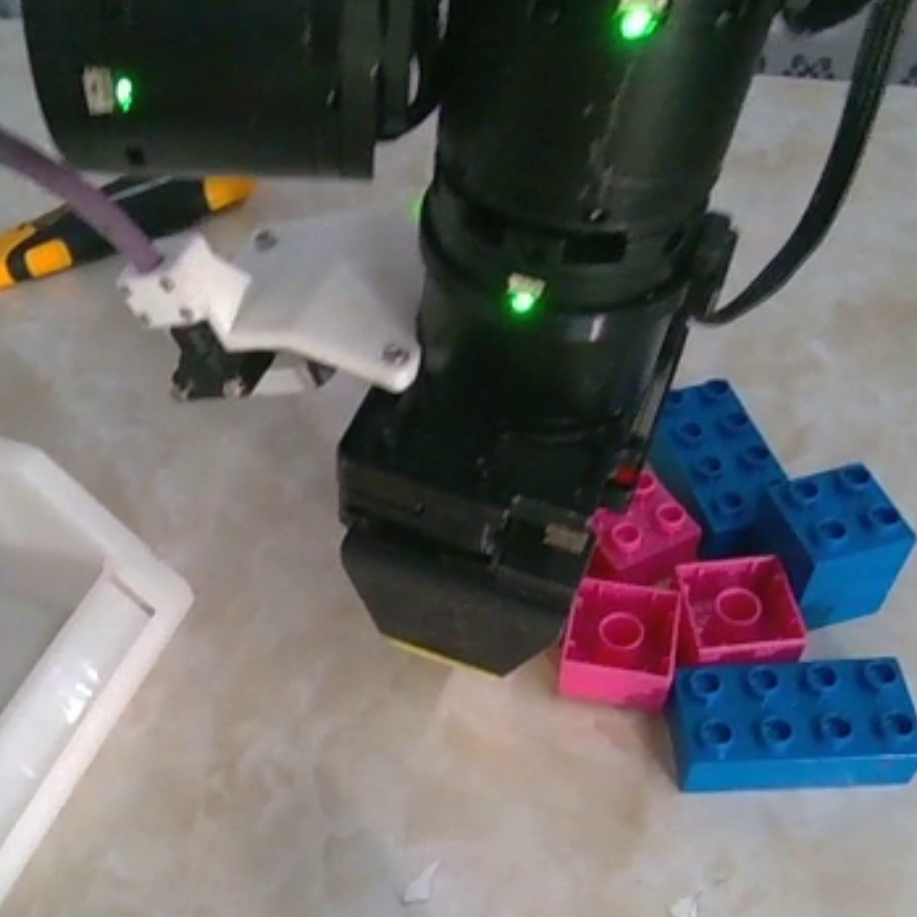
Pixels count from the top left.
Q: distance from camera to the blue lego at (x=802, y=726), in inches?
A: About 11.2 inches.
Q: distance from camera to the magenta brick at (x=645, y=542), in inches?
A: About 12.9 inches.
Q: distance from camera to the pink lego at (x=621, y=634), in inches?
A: About 12.3 inches.
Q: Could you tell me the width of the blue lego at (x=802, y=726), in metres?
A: About 0.034 metres.
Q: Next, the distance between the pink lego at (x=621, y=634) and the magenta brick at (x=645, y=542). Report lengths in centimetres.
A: About 3.4 centimetres.
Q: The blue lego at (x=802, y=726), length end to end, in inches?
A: About 2.6 inches.
